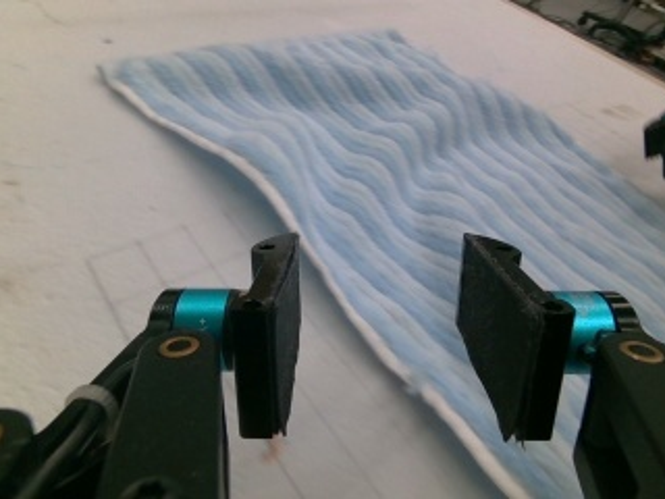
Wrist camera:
Question: For the point at (x=323, y=90) and the point at (x=341, y=319), which is farther from the camera?
a: the point at (x=341, y=319)
b: the point at (x=323, y=90)
Answer: b

Question: How do the point at (x=587, y=177) and the point at (x=92, y=177) compare, which is closer to the camera?
a: the point at (x=587, y=177)
b: the point at (x=92, y=177)
Answer: b

Question: distance camera the point at (x=100, y=169)
a: 130 mm
b: 206 mm
Answer: b

Question: What's the depth of the point at (x=499, y=443) in this frame?
a: 1430 mm
b: 312 mm
c: 146 mm
d: 668 mm
Answer: c

Question: Tell me how far it is between the point at (x=323, y=90) and the point at (x=100, y=169).
a: 137 mm
b: 68 mm
c: 97 mm
Answer: a

Question: camera to the point at (x=589, y=354) distance pls
a: 158 mm
b: 36 mm
c: 75 mm
d: 331 mm
Answer: c

